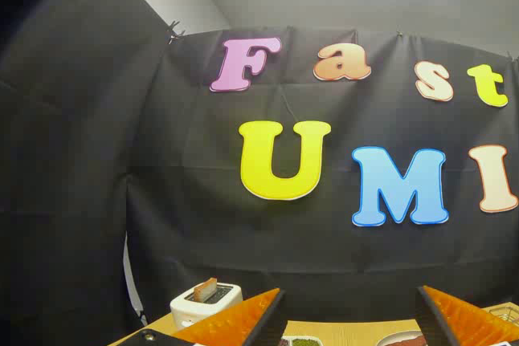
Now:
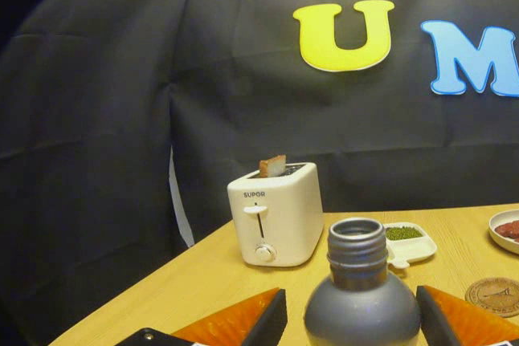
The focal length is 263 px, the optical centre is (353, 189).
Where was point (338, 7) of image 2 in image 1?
[279, 127]
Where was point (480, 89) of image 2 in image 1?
[399, 220]
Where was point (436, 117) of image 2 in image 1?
[355, 246]
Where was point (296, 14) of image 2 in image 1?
[242, 129]
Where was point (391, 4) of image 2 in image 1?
[328, 127]
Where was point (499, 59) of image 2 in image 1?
[423, 187]
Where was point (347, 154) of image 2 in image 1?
[273, 274]
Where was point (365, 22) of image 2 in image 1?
[301, 148]
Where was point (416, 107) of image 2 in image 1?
[338, 236]
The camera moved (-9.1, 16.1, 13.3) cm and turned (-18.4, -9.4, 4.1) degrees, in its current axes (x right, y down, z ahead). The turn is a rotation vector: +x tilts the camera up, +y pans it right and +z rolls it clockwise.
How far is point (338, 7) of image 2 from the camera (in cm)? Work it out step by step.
Match in image 1: (279, 127)
Lens distortion: too large to triangulate
Depth by eye ≈ 62.4 cm
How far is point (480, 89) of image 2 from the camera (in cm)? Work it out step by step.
Match in image 1: (399, 220)
Lens distortion: too large to triangulate
Depth by eye ≈ 66.2 cm
